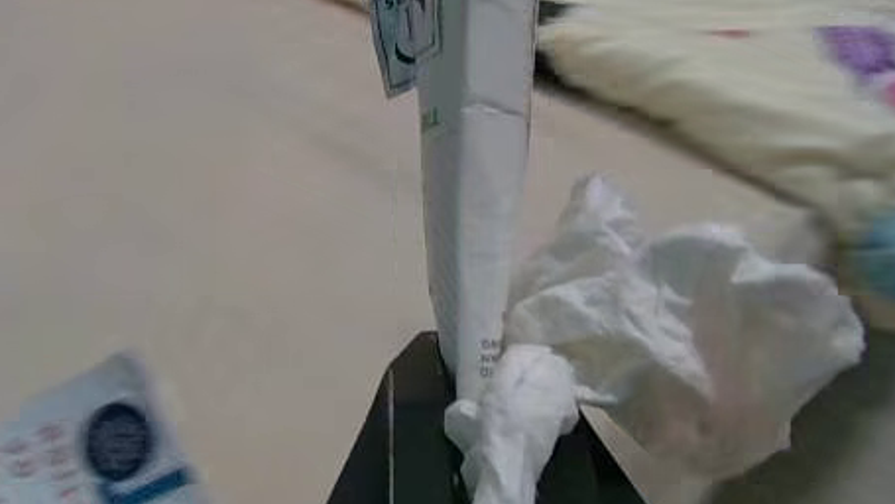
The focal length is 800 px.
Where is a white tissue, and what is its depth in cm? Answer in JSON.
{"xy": [701, 341], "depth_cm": 8.7}
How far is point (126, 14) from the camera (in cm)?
86.2
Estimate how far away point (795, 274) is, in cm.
8.3
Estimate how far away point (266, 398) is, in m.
0.438
